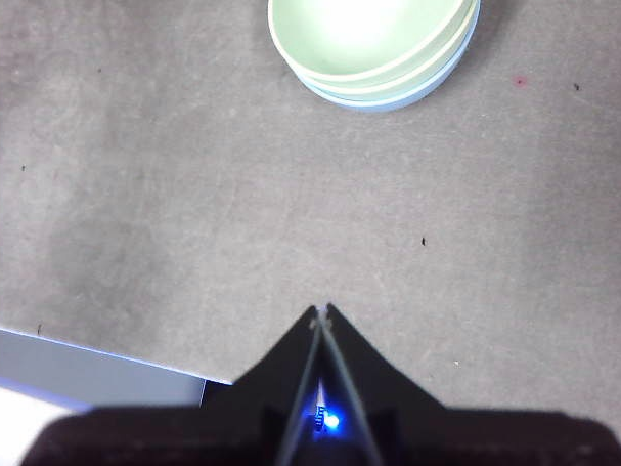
### Which is the more distant of the spot at column 433, row 260 and the spot at column 182, row 17?
A: the spot at column 433, row 260
B: the spot at column 182, row 17
B

### Please tell me the depth of the stacked bowls at column 375, row 36 as seen from the camera.
A: 63.7 centimeters
B: 36.4 centimeters
C: 20.8 centimeters
D: 111.3 centimeters
B

### Determine the distance from the spot at column 561, row 283 to the stacked bowls at column 375, row 36.
A: 22.9 centimeters
B: 10.7 centimeters
A

### Please determine whether the spot at column 72, row 42 is closer to the camera than the spot at column 561, row 283.
A: No
B: Yes
A

### Which of the spot at column 482, row 42 and the spot at column 59, row 451 is at the greater distance from the camera?
A: the spot at column 482, row 42
B: the spot at column 59, row 451
A

### Depth to the spot at column 420, row 234, please.
A: 33.7 centimeters
B: 15.6 centimeters
A

